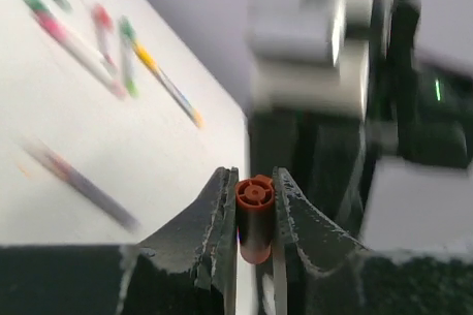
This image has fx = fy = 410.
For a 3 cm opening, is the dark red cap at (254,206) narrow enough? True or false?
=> True
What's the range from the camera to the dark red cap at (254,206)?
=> Roughly 12 cm
